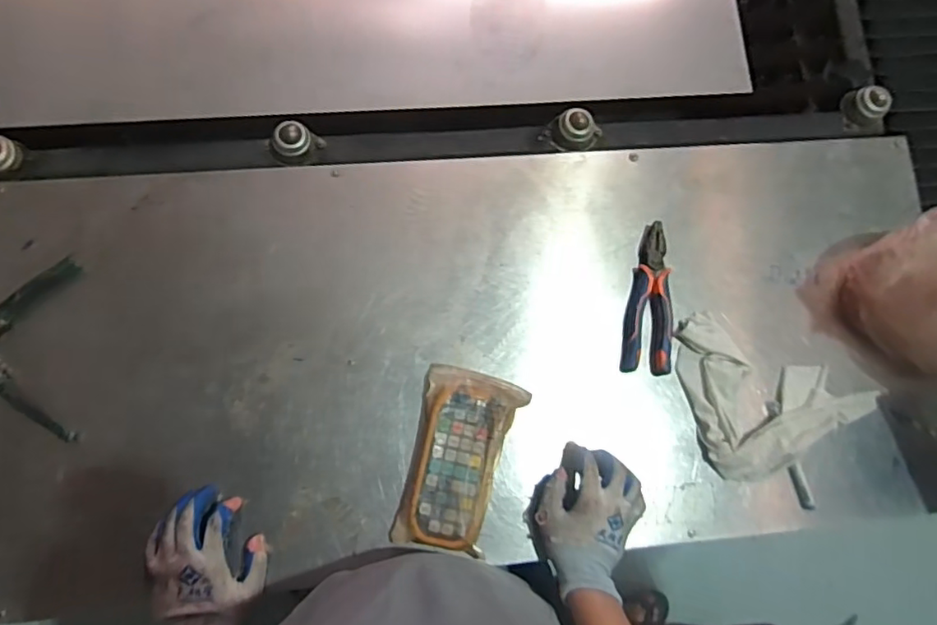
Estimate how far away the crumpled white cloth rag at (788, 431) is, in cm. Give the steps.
Edge pixels: (679, 322), (875, 409)
True size parallel to the image plane ≈ 27.8 cm
Apparent size = √((875 − 679)² + (409 − 322)²) = 214 px
Focal length ≈ 570 px
Depth = focal length × true size / apparent size = 570 × 27.8 / 214 = 74.0 cm
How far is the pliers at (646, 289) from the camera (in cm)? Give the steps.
Edge pixels: (663, 227), (650, 372)
True size parallel to the image plane ≈ 19.1 cm
Apparent size = √((663 − 650)² + (372 − 227)²) = 146 px
Depth = focal length × true size / apparent size = 570 × 19.1 / 146 = 74.6 cm
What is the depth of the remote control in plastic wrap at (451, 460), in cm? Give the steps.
Edge pixels: (482, 373), (442, 549)
True size parallel to the image plane ≈ 21.9 cm
Apparent size = √((482 − 442)² + (549 − 373)²) = 180 px
Depth = focal length × true size / apparent size = 570 × 21.9 / 180 = 69.3 cm
